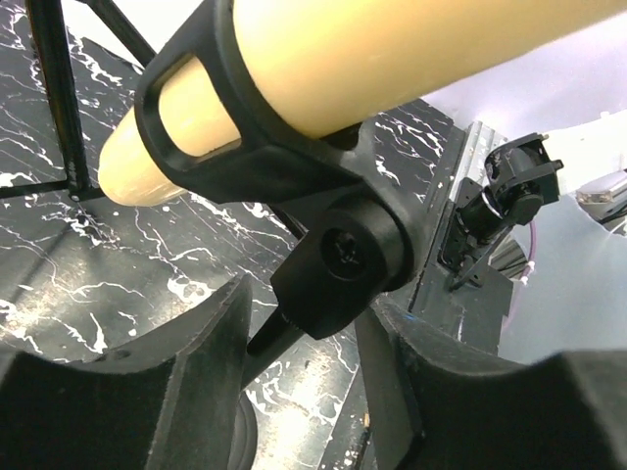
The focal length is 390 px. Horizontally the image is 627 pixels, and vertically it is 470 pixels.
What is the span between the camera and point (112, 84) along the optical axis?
0.474 meters

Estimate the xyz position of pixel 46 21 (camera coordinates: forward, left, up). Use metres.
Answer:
(0.223, 0.153, 0.128)

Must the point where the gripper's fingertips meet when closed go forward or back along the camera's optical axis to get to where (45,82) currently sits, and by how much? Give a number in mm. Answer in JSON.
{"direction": "forward", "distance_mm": 108}

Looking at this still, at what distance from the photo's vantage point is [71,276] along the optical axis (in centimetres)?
33.7

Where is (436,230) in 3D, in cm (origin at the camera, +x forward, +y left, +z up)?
(54.1, -18.4, 1.1)

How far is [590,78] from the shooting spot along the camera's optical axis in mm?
628

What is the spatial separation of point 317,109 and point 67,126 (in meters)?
0.287

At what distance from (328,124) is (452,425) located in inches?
2.27

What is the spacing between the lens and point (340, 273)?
86 mm

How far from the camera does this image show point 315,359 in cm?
37.5

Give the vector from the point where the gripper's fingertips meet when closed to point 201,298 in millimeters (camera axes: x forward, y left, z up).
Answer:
(219, 99, -39)

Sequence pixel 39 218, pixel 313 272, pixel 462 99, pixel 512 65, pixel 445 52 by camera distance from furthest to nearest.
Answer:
1. pixel 462 99
2. pixel 512 65
3. pixel 39 218
4. pixel 313 272
5. pixel 445 52

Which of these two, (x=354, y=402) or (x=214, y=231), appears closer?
(x=354, y=402)

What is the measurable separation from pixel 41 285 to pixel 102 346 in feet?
0.249

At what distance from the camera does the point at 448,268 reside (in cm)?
50.6

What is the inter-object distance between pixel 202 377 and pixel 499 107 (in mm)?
790

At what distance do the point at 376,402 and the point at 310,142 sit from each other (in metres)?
0.063

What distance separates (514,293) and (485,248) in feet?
0.238

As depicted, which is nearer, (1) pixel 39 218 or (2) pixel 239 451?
(2) pixel 239 451

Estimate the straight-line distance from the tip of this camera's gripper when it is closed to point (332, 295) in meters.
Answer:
0.061

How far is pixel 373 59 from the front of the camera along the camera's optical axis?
0.063m

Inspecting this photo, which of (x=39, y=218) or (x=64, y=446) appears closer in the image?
(x=64, y=446)

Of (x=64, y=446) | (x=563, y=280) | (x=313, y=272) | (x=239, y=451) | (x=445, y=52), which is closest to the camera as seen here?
(x=64, y=446)

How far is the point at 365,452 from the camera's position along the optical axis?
350 millimetres

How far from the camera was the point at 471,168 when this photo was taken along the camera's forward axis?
656 mm

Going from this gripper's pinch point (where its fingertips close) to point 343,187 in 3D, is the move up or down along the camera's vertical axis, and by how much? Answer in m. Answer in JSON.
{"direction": "up", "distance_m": 0.030}

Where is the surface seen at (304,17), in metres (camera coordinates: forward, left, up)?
(0.065, 0.000, 0.038)
